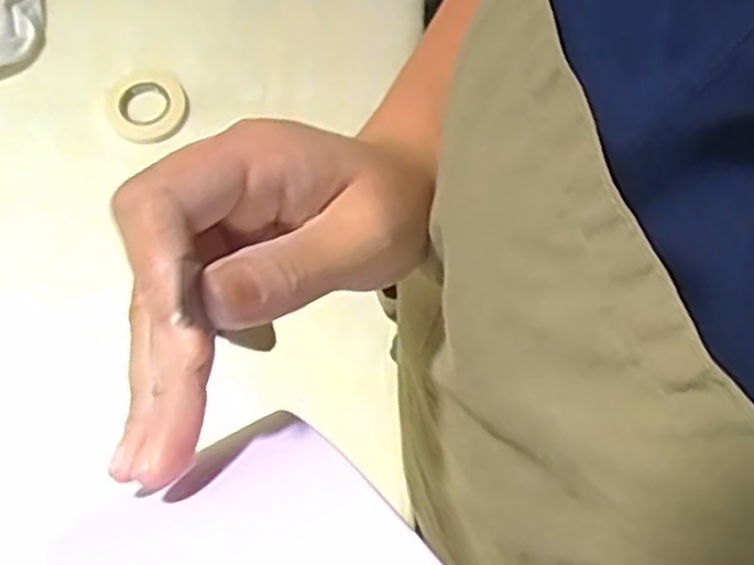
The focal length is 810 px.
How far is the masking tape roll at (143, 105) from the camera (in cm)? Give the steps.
Opposite edges: (105, 107), (189, 107)
True span ~ 5.9 cm
Apparent span = 189 - 105 = 84 px
Distance from the camera = focal length * true span / apparent span = 810 * 5.9 / 84 = 56.9 cm
